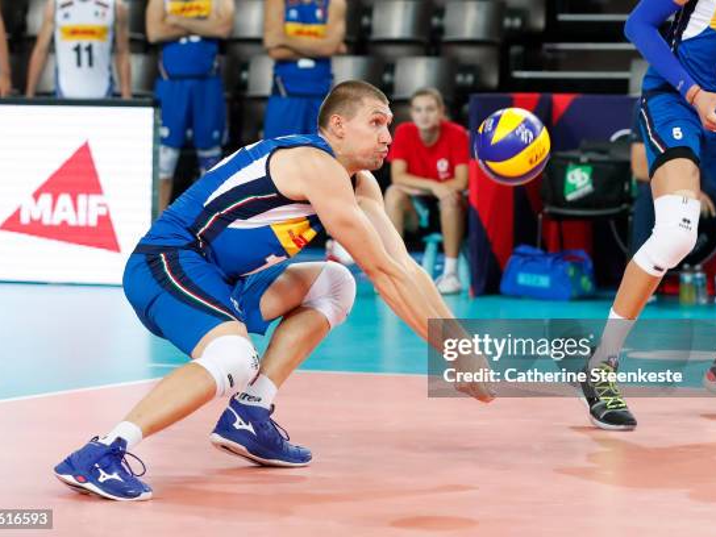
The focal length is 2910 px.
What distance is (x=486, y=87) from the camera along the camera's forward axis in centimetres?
2531

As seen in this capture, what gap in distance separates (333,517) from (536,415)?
11.7 feet

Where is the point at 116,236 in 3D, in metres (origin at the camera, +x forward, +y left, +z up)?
(19.97, 1.66, 0.22)

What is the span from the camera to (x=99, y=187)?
20.1 metres

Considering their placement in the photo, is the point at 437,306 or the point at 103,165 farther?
the point at 103,165

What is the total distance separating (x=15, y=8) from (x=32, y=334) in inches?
507

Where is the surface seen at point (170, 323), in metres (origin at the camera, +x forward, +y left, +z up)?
(9.01, 0.58, -0.17)

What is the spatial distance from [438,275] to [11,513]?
14382 millimetres

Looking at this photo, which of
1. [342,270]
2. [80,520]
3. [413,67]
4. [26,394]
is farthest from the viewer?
[413,67]

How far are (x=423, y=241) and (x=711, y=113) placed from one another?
13.5 meters

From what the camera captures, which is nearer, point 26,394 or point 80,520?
point 80,520

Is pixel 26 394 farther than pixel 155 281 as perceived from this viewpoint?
Yes

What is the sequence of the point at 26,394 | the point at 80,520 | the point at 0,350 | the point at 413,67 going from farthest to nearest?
1. the point at 413,67
2. the point at 0,350
3. the point at 26,394
4. the point at 80,520

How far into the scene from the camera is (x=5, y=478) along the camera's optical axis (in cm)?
887

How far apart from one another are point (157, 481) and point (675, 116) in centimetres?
315

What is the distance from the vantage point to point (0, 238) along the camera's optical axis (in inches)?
805

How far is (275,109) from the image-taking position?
23.8 m

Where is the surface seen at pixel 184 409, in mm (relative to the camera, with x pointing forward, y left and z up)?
(8578, 510, -417)

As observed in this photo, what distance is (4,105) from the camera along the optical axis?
67.8 ft

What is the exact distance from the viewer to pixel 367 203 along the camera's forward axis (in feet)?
31.8

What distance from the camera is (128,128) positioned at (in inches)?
793

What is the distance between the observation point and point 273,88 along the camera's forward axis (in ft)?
78.9

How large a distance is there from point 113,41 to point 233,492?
15155 millimetres
